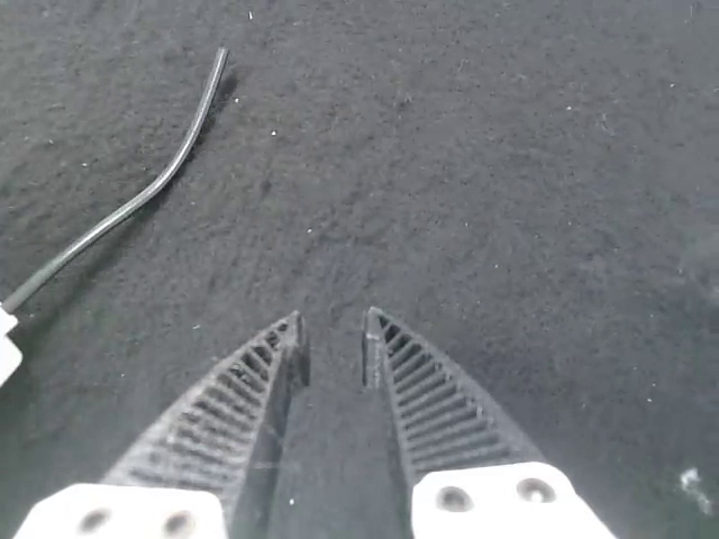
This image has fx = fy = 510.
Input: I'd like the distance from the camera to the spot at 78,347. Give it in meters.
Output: Around 0.177 m.
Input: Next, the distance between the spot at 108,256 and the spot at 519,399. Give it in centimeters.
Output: Around 15.4 cm.
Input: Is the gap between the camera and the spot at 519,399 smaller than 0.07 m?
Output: No.
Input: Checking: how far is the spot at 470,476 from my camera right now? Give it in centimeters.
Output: Around 8.1 cm.
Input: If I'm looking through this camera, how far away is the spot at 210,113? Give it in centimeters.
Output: Around 20.8 cm.
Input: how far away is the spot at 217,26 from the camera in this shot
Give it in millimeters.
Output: Around 222 mm.
